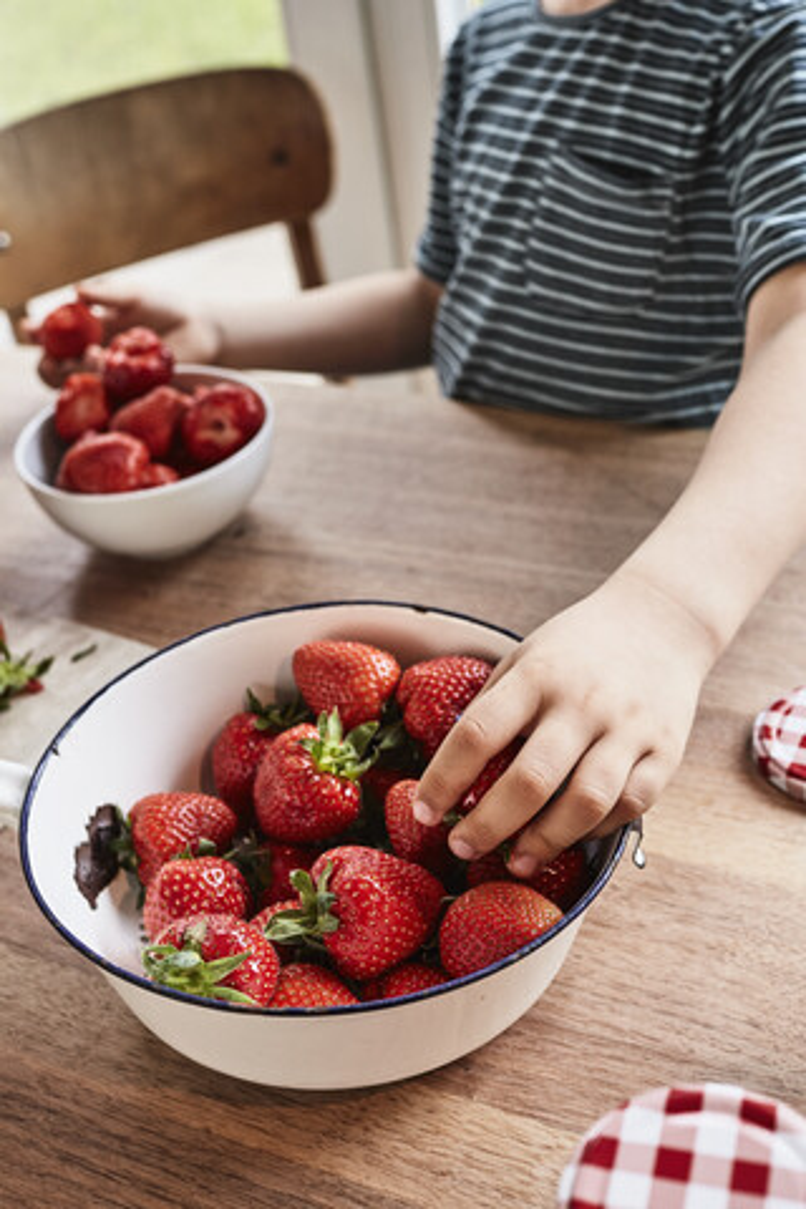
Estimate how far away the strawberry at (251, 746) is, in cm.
58.7
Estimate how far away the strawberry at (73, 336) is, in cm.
99.3
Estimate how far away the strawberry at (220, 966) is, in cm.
43.5
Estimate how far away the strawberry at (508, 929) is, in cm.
45.2
